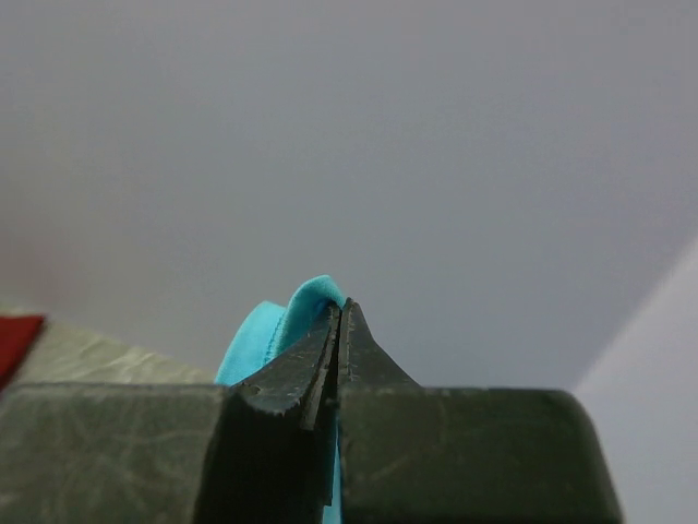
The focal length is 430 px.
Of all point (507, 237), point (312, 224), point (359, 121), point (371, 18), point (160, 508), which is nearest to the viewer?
point (160, 508)

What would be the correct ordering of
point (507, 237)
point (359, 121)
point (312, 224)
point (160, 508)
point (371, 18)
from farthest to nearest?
point (312, 224), point (507, 237), point (359, 121), point (371, 18), point (160, 508)

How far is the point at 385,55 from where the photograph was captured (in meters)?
0.484

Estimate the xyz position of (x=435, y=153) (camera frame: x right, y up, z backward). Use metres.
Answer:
(0.096, 0.131, -0.528)

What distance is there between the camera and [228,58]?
1.692ft

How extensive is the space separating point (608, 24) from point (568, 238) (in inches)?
9.60

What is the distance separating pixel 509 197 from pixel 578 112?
120 mm

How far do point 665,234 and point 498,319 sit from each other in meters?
0.236

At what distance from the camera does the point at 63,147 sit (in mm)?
616

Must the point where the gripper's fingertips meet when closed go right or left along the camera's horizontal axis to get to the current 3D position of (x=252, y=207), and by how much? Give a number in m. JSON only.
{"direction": "left", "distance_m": 0.144}

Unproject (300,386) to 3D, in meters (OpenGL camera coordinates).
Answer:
(-0.010, -0.023, -0.077)

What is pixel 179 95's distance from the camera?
54.7 cm

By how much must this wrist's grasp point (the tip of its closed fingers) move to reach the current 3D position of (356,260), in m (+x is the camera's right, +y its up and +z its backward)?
(0.003, 0.018, -0.474)

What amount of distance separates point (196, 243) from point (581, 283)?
560mm

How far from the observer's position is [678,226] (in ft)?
1.704

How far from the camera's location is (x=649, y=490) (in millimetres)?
468

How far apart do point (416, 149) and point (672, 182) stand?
30.2 cm

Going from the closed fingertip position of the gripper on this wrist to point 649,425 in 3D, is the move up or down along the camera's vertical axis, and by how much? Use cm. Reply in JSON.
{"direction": "down", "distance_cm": 17.6}

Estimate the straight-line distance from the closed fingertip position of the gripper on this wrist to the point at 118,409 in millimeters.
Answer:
117

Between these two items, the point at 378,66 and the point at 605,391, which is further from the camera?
the point at 605,391

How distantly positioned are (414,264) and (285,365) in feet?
1.734

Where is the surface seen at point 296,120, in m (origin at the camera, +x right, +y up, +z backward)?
(-0.077, 0.175, -0.538)

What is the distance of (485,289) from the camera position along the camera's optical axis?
24.02 inches

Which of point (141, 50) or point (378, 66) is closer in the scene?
point (378, 66)

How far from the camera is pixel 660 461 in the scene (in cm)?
46.6

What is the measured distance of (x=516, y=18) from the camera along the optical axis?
0.446 m

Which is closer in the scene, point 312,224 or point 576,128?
point 576,128
